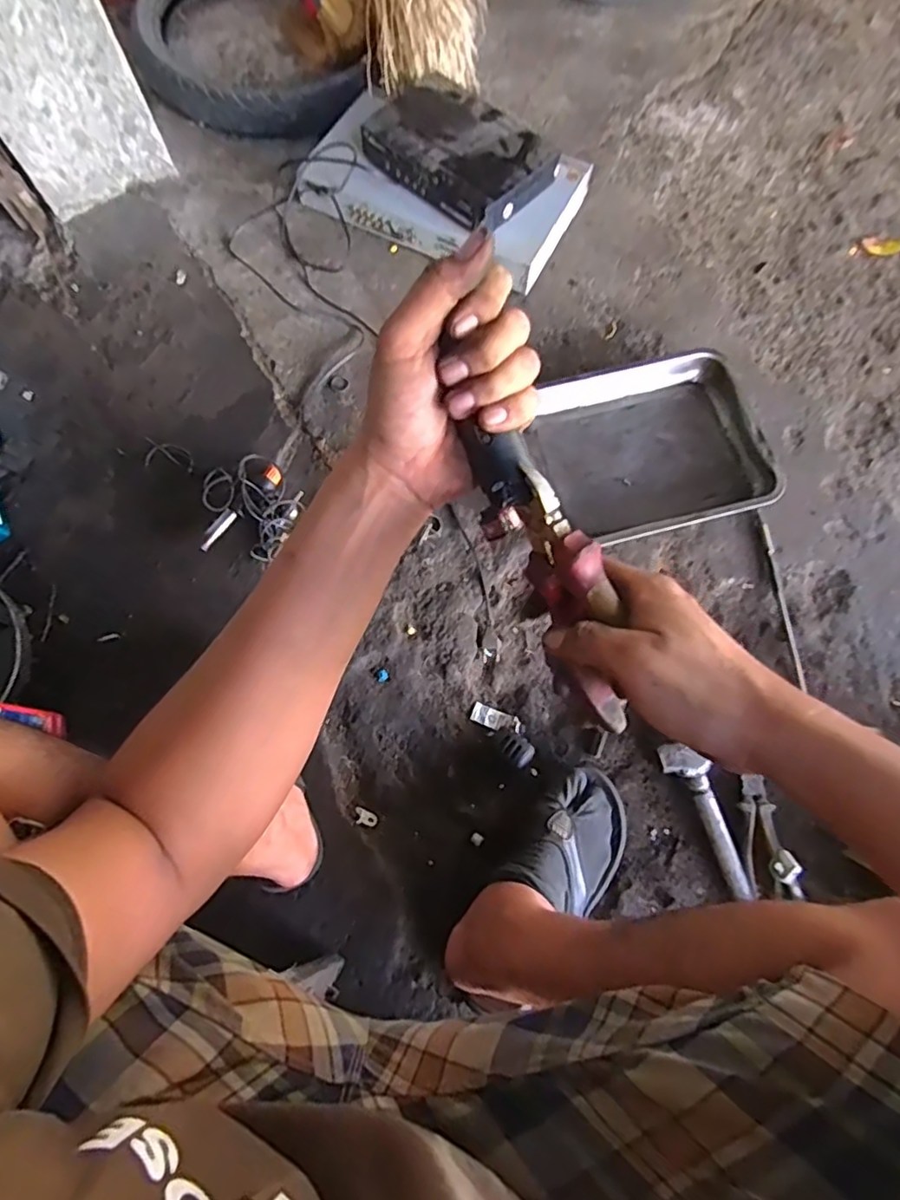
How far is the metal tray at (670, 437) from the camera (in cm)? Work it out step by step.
Edge pixels: (544, 474), (752, 421)
Physical size: about 31.8 cm
Size in the image = sqrt((752 - 544)^2 + (474 - 421)^2) = 215 px
Focal length: about 600 px
Distance = focal length * physical size / size in the image = 600 * 31.8 / 215 = 88.7 cm
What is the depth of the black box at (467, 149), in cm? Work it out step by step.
Edge pixels: (384, 103), (513, 189)
Physical size: about 24.9 cm
Size in the image = sqrt((513 - 384)^2 + (189 - 103)^2) = 155 px
Distance = focal length * physical size / size in the image = 600 * 24.9 / 155 = 96.4 cm
